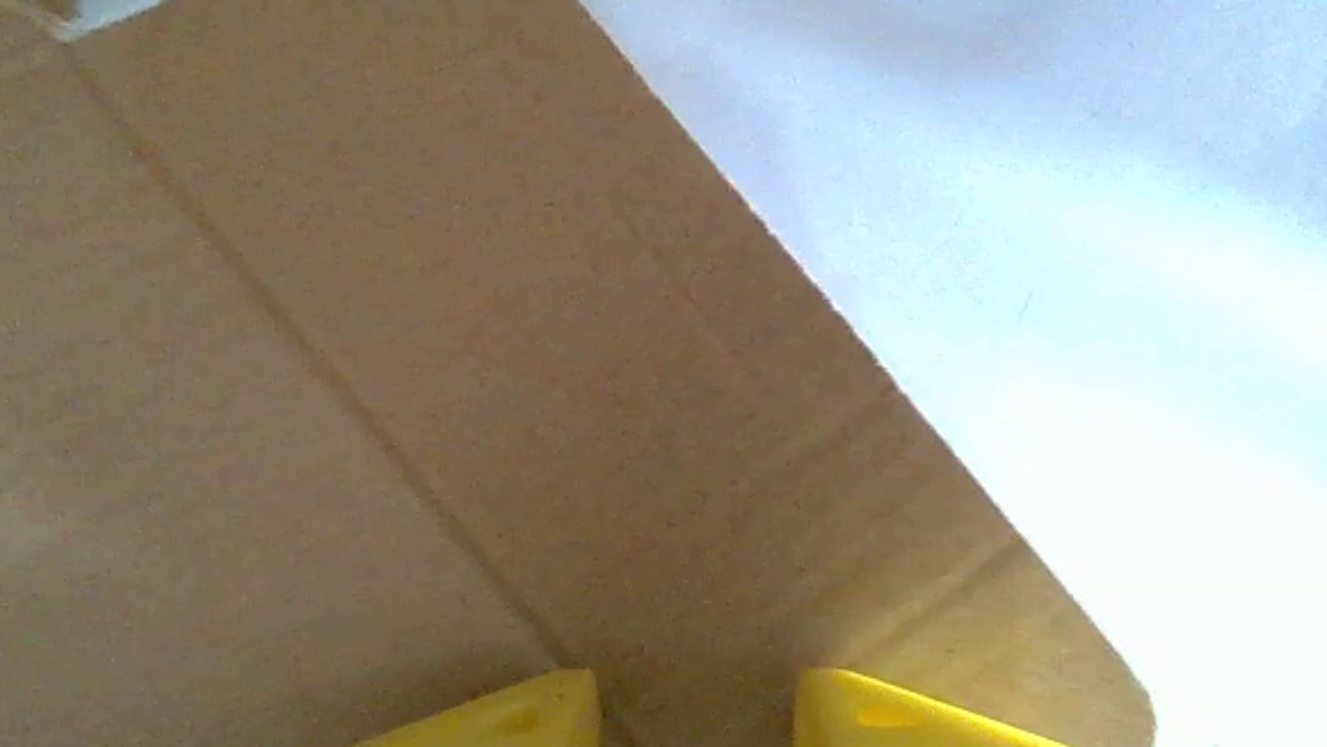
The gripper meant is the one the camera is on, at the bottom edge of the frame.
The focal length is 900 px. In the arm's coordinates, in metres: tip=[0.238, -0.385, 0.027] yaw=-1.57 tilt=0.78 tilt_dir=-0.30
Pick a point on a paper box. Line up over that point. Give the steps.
Paper box: pixel (364, 362)
Going straight down, the gripper lands at: (684, 713)
Offset right in the picture: about -0.036 m
Offset up in the picture: about 0.038 m
Picture right, in the arm's axes = (cos(yaw), sin(yaw)) = (cos(-1.57), sin(-1.57)) = (0.001, -1.000)
Picture up, in the arm's axes = (-sin(yaw), cos(yaw)) = (1.000, 0.001)
Move = offset right * picture right + offset up * picture up = -0.036 * (0.001, -1.000) + 0.038 * (1.000, 0.001) = (0.038, 0.036) m
Target = tip + move = (0.238, -0.385) + (0.038, 0.036) = (0.276, -0.349) m
Length of the move = sqrt(0.038^2 + 0.036^2) = 0.052 m
Lined up before moving (within 0.02 m)? 0.052 >= 0.02, so no
